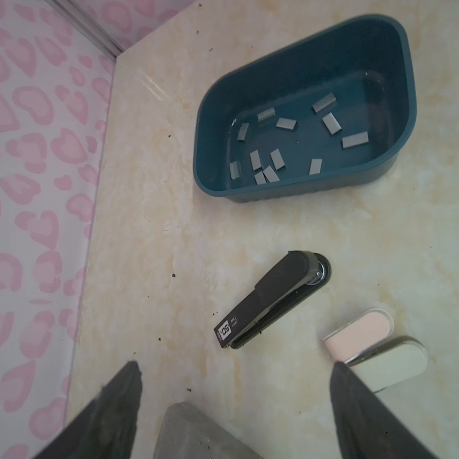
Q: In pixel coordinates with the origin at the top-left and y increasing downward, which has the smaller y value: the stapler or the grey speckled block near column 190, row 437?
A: the stapler
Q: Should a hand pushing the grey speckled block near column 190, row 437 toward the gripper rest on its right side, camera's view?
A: no
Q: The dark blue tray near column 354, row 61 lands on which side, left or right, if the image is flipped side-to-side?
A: left
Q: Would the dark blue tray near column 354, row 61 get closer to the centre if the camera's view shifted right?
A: yes
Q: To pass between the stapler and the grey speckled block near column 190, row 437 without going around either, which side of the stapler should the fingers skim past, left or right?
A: left
